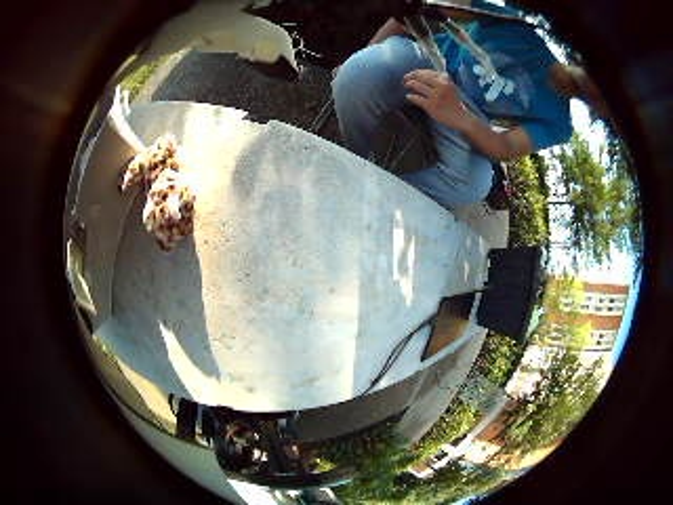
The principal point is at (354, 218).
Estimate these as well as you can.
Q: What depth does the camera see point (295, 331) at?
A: 0.235 metres.
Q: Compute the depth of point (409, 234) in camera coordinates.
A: 0.365 metres.
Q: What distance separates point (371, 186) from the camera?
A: 0.312 metres.
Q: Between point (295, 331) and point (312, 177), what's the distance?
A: 0.261 metres.
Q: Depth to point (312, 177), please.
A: 0.252 metres.
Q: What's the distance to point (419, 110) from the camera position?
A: 0.465 metres.
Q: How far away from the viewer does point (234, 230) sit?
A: 0.194 metres.
